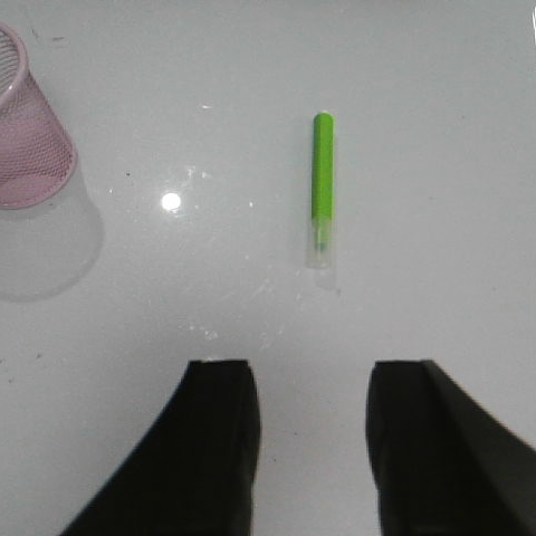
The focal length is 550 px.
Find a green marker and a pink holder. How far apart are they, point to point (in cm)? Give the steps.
Green marker: pixel (323, 127), depth ≈ 42.2 cm
Pink holder: pixel (10, 151), depth ≈ 35.4 cm
Difference in the image plane ≈ 20.5 cm
Depth difference = 42.2 - 35.4 = 6.8 cm
Straight-line distance = √(difference in the image plane² + depth difference²) = √(20.5² + 6.8²) = 21.6 cm
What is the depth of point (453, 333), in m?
0.368
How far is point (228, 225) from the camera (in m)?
0.401
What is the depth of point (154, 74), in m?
0.460
